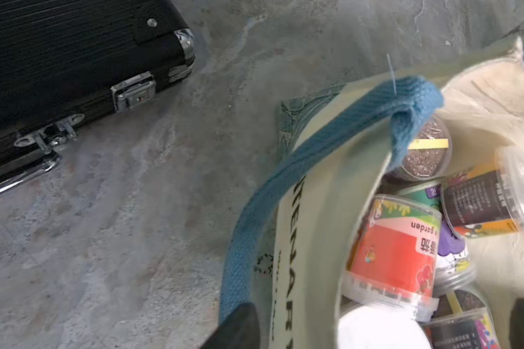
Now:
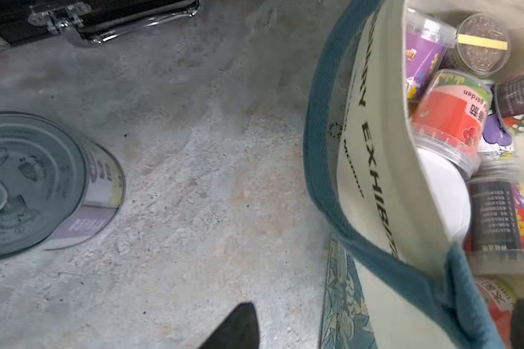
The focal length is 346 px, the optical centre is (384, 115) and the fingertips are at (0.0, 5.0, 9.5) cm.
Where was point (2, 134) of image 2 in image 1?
out of view
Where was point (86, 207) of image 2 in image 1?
out of view
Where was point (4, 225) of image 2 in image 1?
out of view
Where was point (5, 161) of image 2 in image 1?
out of view
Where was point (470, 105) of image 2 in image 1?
[421, 239]
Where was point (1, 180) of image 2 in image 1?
out of view
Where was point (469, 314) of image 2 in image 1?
out of view
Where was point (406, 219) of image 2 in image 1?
out of view
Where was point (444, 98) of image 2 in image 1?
[390, 236]
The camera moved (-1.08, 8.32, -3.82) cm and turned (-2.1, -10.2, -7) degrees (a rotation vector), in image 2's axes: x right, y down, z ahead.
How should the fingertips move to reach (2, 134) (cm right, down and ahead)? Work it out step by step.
Same point in image 1: out of view, so can't triangulate
Estimated depth ≈ 18.7 cm
Right of the camera ≈ -20.8 cm
Down from the camera ≈ 0.9 cm
Offset = (right, down, depth) − fingertips = (-20.8, 0.9, 18.7) − (0.0, 5.0, 9.5) = (-20.8, -4.1, 9.2) cm
Between the fingers? no
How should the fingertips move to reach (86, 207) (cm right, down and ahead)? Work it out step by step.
Same point in image 1: out of view, so can't triangulate
Estimated depth ≈ 20.4 cm
Right of the camera ≈ -17.7 cm
Down from the camera ≈ 5.0 cm
Offset = (right, down, depth) − fingertips = (-17.7, 5.0, 20.4) − (0.0, 5.0, 9.5) = (-17.7, 0.0, 10.9) cm
Between the fingers? no
